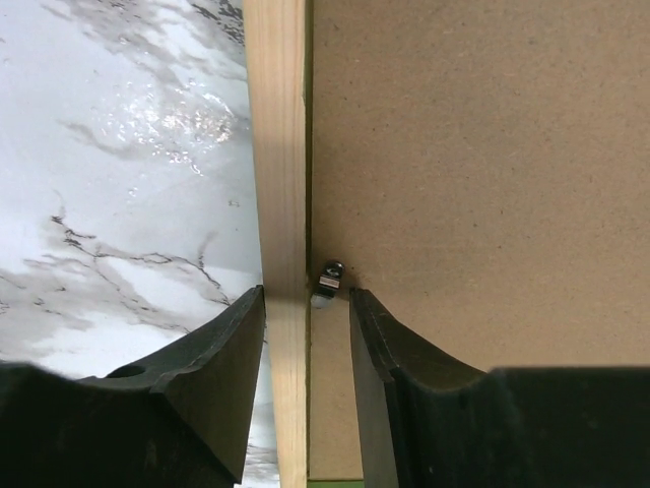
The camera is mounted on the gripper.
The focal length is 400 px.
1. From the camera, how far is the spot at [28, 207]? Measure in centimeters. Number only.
14.3
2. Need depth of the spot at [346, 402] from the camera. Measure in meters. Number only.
0.206
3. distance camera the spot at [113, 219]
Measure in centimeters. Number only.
14.6
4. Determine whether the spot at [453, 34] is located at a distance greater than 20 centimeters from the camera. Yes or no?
No.
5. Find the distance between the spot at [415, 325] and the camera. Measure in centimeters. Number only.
17.6
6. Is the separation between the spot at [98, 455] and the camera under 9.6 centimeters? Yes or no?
Yes.
